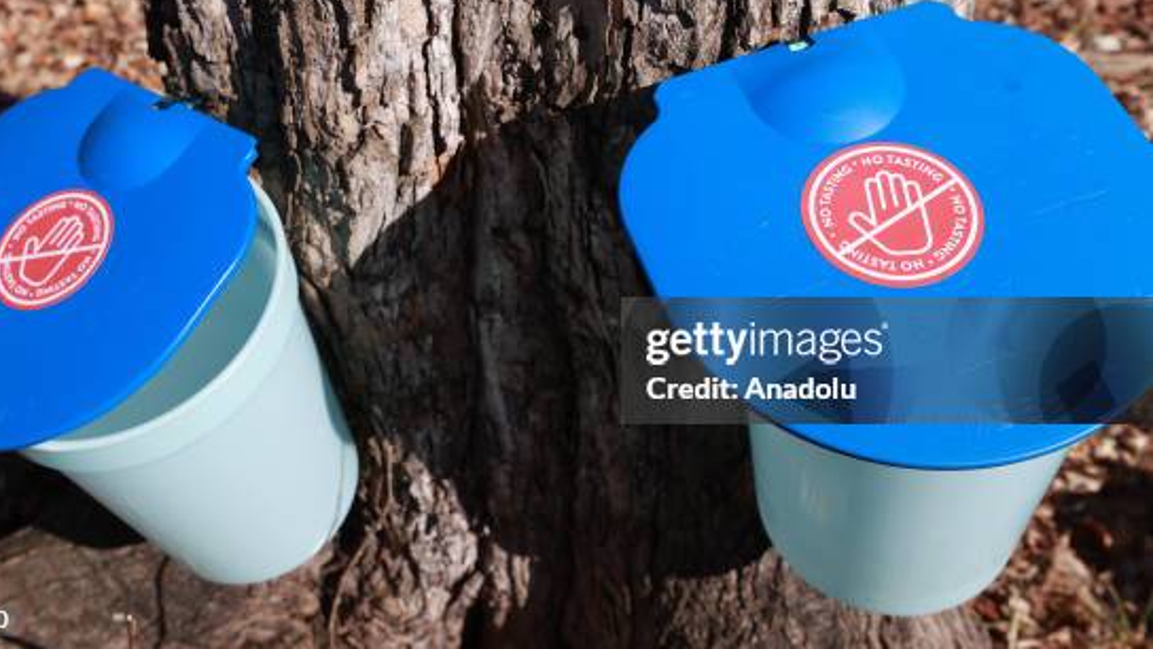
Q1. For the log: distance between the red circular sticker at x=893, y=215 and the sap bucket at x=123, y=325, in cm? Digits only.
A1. 45.2

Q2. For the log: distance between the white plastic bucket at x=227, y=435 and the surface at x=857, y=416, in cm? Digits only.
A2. 40.3

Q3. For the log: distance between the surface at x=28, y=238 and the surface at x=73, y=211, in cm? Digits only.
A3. 3.2

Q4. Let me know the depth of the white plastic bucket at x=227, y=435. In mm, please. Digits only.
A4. 1150

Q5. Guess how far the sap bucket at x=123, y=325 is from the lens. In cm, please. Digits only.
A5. 108.6

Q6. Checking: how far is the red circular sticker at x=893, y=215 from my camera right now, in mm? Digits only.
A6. 1020

